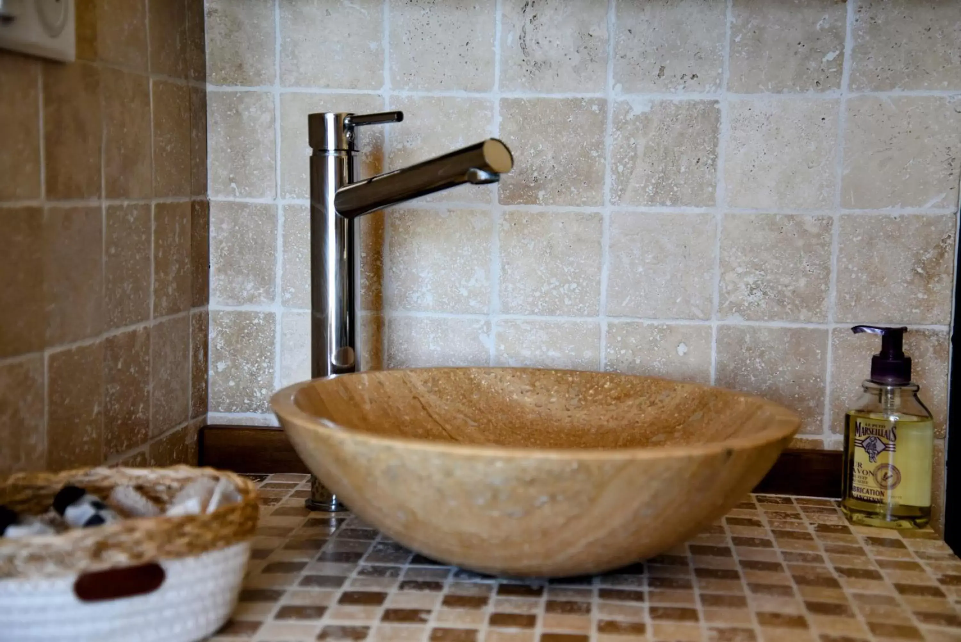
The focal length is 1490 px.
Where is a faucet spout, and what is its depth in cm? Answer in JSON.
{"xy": [426, 179], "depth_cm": 121.8}
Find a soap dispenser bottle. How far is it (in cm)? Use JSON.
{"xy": [889, 443], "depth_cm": 129.6}
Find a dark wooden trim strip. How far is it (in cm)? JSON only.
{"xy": [285, 459], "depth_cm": 146.1}
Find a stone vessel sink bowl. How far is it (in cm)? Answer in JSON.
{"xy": [533, 460], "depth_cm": 102.2}
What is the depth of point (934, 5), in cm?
136.9
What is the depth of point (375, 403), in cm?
131.4
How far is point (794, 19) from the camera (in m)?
1.39
